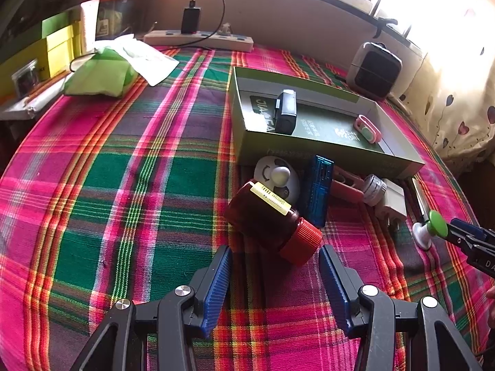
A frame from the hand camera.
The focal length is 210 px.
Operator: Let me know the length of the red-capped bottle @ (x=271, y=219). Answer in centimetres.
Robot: 5.6
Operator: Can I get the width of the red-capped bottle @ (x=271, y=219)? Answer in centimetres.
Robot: 3.0
